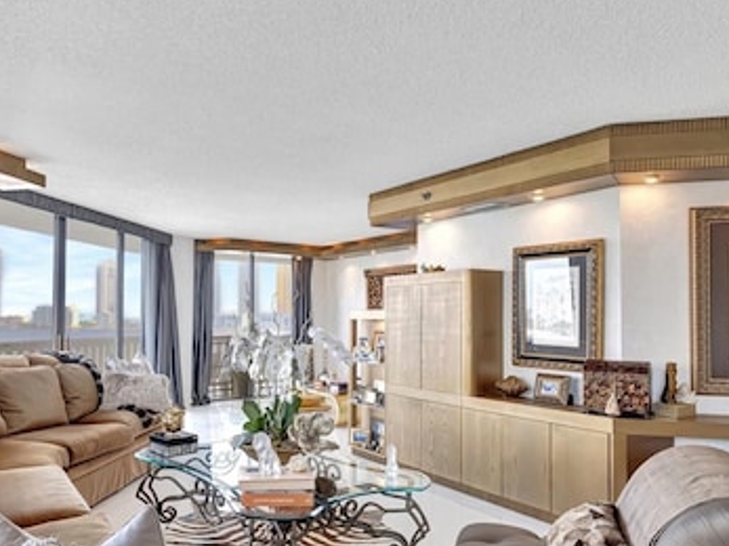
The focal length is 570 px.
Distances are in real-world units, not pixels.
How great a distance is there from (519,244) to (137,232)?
15.6 feet

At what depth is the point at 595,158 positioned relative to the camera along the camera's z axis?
3.66m

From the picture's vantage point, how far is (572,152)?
3.79 m

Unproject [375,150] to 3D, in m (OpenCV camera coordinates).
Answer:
(0.05, -0.81, 4.01)

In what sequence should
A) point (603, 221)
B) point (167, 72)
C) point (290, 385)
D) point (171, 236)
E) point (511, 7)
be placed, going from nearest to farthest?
1. point (511, 7)
2. point (167, 72)
3. point (290, 385)
4. point (603, 221)
5. point (171, 236)

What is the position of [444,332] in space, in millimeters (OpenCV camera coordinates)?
(597, 483, 4538)

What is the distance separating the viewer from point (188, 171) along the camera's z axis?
4449 millimetres

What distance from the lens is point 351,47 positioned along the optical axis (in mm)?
2519

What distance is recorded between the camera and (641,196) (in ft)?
12.8

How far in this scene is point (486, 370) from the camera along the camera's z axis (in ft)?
14.6

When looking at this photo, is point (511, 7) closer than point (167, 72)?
Yes

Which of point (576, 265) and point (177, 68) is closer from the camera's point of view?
point (177, 68)

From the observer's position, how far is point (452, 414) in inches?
175

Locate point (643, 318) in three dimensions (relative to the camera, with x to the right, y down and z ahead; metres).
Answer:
(1.73, 0.31, 3.82)

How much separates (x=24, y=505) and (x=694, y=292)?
153 inches

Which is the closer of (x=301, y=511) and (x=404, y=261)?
(x=301, y=511)

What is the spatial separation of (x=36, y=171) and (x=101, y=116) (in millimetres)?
1603

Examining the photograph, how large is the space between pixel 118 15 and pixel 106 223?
4744mm

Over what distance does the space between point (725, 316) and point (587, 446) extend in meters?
1.14

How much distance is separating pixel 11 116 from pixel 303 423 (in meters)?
2.42

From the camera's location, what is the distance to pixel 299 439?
279 cm

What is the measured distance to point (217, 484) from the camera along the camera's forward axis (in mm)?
2539

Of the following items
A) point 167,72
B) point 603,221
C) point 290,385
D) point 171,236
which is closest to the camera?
point 167,72
